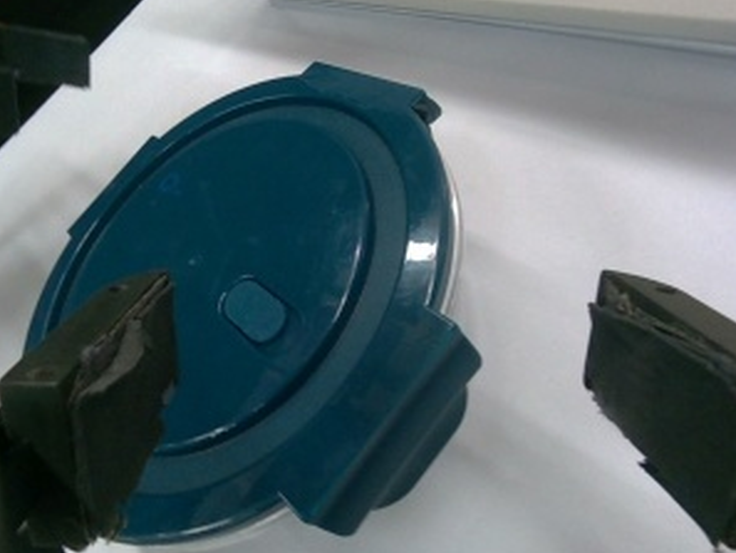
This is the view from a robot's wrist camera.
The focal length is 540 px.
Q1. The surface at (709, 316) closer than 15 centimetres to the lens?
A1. yes

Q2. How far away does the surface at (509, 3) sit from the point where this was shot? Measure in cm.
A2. 23.4

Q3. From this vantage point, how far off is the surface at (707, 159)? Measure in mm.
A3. 178

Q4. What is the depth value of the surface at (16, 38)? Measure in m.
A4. 0.229

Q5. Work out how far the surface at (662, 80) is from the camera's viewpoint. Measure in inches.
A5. 7.8

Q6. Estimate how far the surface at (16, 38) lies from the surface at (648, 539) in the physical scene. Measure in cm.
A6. 30.0

